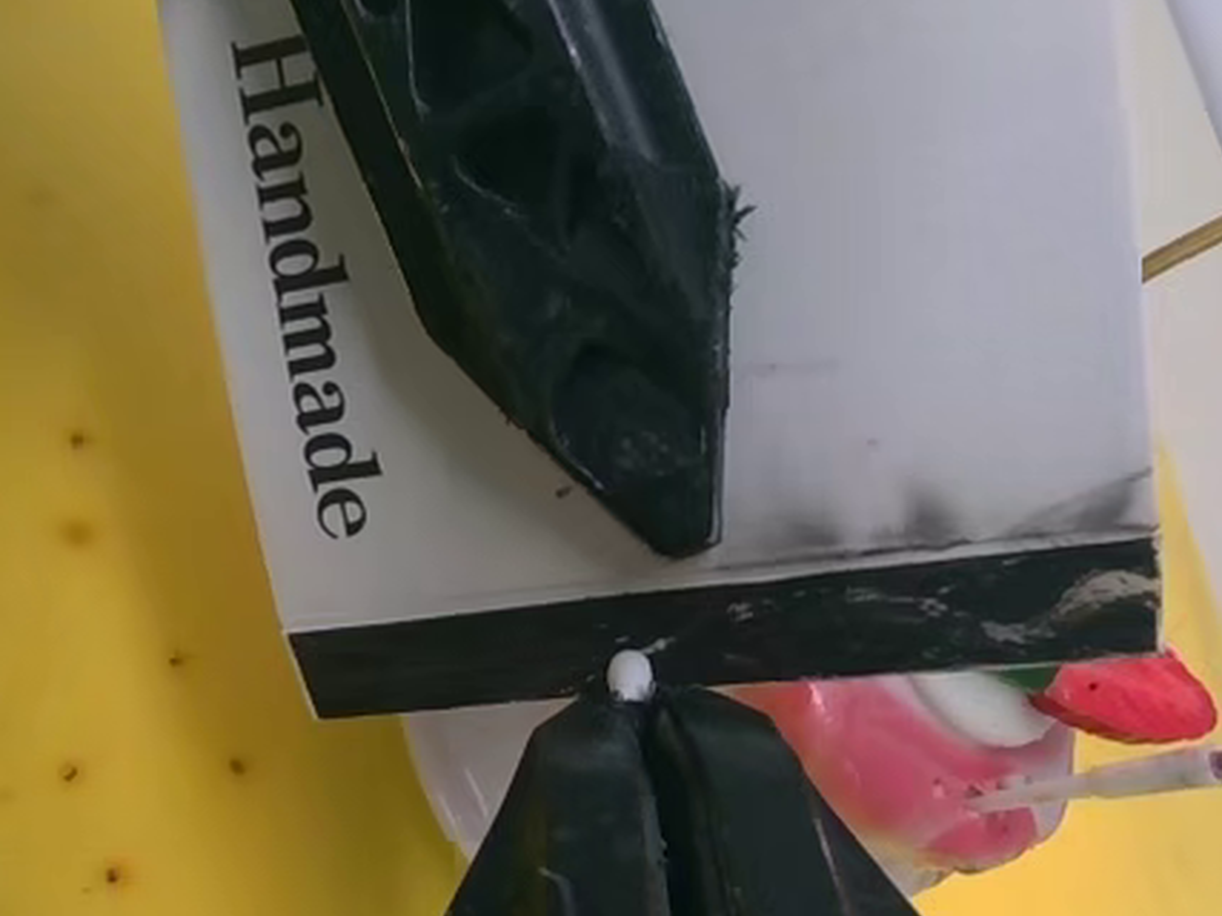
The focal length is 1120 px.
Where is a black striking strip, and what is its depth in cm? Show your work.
Position in the image: (1071, 599)
Edges: (306, 687), (1157, 594)
Size in the image = sqrt((1157 - 306)^2 + (687 - 594)^2) = 856 px
Real size ≈ 7.8 cm
Depth = focal length * real size / size in the image = 1120 * 7.8 / 856 = 10.2 cm
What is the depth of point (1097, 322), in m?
0.089
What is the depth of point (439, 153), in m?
0.089
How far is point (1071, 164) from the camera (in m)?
0.088
